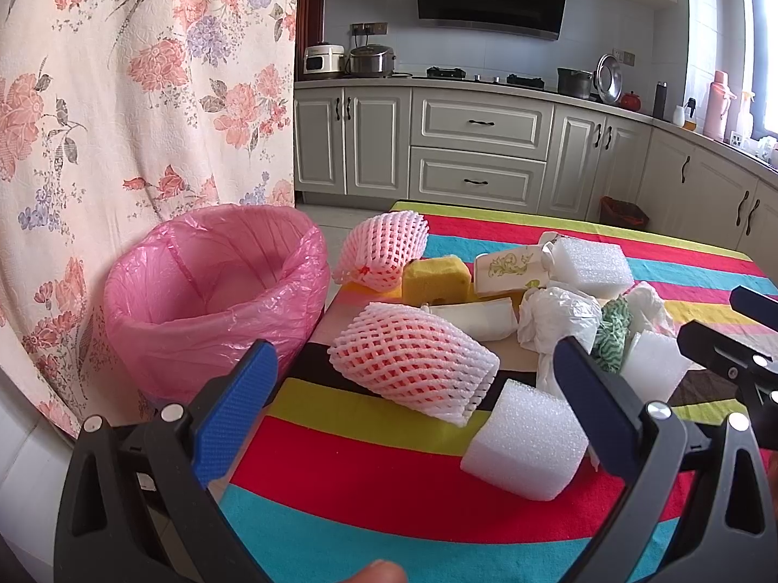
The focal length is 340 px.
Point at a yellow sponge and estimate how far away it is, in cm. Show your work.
Location: (436, 281)
Edges: (402, 282), (471, 278)
Size in pixels = sqrt((471 - 402)**2 + (282 - 278)**2) = 69 px
Physical size ~ 6.7 cm
Distance from the camera = focal length * physical size / size in pixels = 340 * 6.7 / 69 = 33.0 cm
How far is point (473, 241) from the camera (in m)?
0.479
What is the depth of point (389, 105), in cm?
166.4
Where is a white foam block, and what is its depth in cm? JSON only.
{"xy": [530, 447], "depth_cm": 15.5}
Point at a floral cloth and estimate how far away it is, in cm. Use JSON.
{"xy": [156, 123], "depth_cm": 29.7}
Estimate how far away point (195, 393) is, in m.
0.211
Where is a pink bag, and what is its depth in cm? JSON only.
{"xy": [220, 279], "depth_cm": 40.8}
